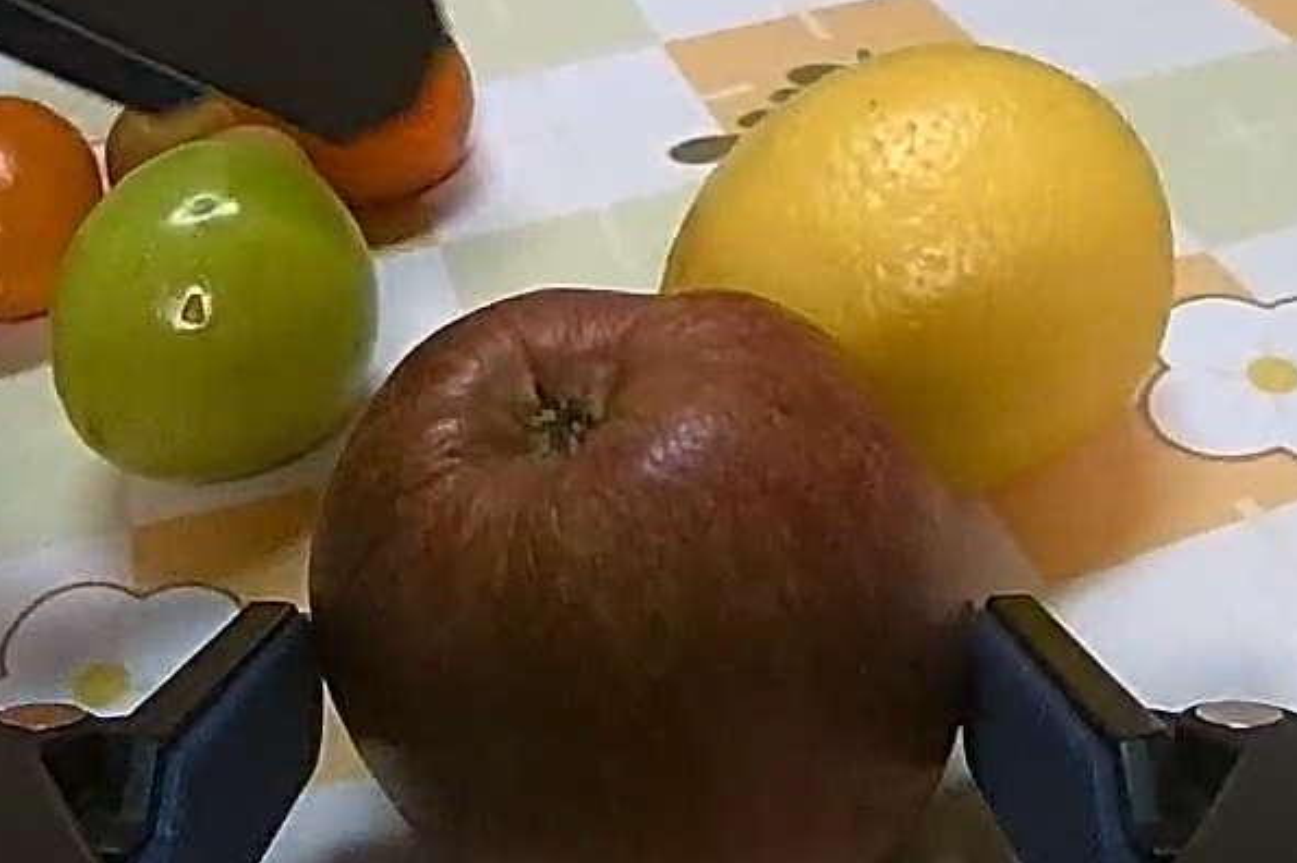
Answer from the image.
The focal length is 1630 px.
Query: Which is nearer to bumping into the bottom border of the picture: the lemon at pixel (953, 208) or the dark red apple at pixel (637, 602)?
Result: The dark red apple.
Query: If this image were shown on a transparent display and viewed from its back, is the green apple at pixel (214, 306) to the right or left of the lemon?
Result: Right.
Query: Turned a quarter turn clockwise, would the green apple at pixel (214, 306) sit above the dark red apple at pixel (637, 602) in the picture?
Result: Yes.
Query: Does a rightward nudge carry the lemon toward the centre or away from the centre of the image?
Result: Away from the centre.
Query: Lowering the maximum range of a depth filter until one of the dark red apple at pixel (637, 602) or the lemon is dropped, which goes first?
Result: The lemon.
